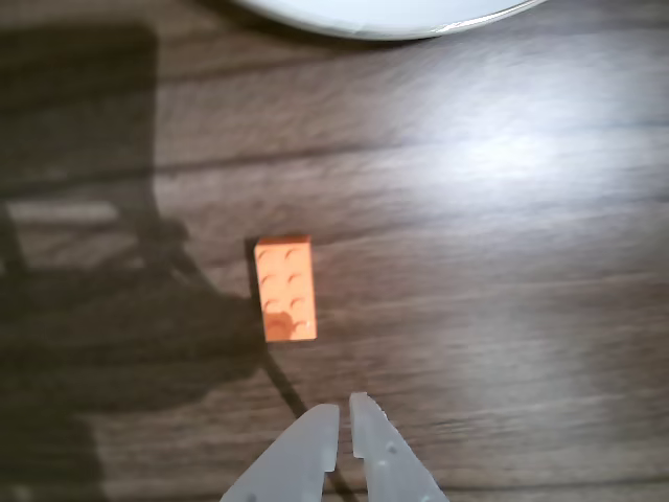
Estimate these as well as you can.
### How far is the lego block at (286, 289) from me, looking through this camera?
Estimated at 4.3 in.

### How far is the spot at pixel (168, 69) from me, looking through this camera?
Estimated at 4.0 in.

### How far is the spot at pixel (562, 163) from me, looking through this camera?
Estimated at 4.2 in.

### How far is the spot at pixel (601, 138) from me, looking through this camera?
Estimated at 4.2 in.

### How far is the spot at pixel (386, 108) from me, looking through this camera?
Estimated at 4.1 in.

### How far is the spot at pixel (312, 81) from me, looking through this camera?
Estimated at 4.0 in.

